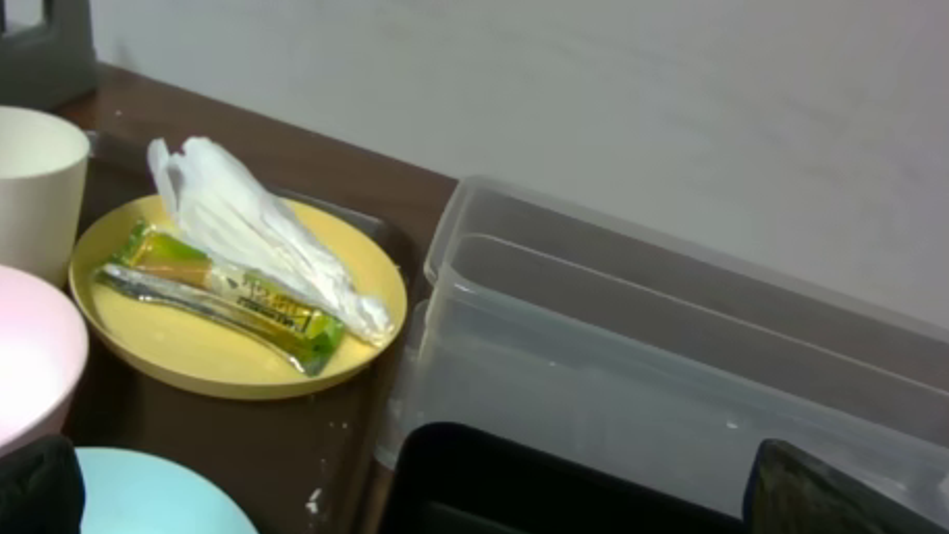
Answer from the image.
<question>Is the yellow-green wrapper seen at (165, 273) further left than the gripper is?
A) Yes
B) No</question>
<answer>A</answer>
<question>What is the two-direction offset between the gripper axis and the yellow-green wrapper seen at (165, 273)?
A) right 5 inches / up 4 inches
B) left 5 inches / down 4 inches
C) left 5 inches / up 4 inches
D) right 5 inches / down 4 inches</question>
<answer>B</answer>
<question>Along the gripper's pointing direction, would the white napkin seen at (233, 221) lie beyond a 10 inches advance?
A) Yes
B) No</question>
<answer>A</answer>
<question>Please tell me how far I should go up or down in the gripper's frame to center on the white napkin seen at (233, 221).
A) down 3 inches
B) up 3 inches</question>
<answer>A</answer>
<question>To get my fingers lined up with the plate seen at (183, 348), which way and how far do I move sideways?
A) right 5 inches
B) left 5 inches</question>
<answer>B</answer>
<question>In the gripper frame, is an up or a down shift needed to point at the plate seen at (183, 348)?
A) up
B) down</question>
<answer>B</answer>
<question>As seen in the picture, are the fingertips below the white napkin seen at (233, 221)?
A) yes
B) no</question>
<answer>A</answer>
